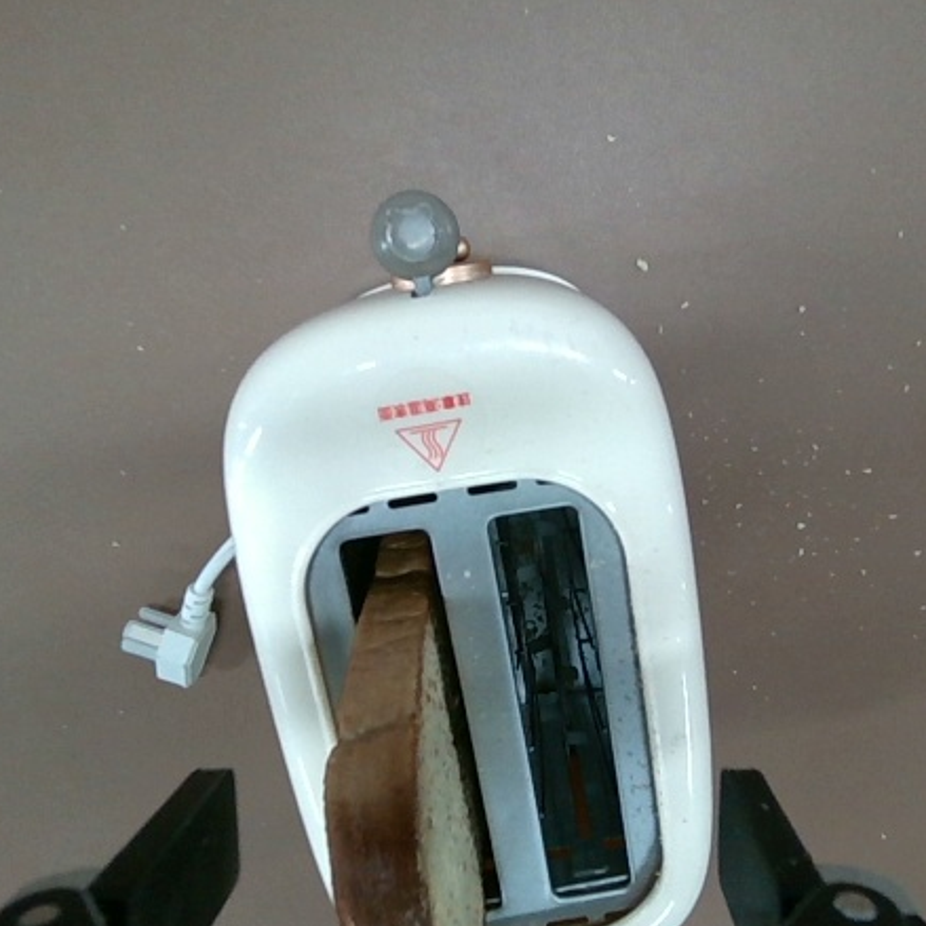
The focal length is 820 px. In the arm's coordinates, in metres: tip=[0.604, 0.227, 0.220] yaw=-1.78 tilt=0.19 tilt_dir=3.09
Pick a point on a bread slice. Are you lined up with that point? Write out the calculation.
Bread slice: at (401, 789)
Where the gripper would land: (487, 627)
Gap right in the picture: about -0.018 m
Gap up in the picture: about -0.007 m
Picture right, in the arm's axes = (cos(yaw), sin(yaw)) = (cos(-1.78), sin(-1.78)) = (-0.208, -0.978)
Picture up, in the arm's axes = (-sin(yaw), cos(yaw)) = (0.978, -0.208)
Move = gap right * picture right + gap up * picture up = -0.018 * (-0.208, -0.978) + (-0.007) * (0.978, -0.208) = (-0.003, 0.019) m
Goal = tip + move = (0.604, 0.227) + (-0.003, 0.019) = (0.601, 0.246) m
Length of the move = sqrt((-0.003)^2 + 0.019^2) = 0.019 m
Lined up (within 0.02 m)? 0.019 < 0.02, so yes
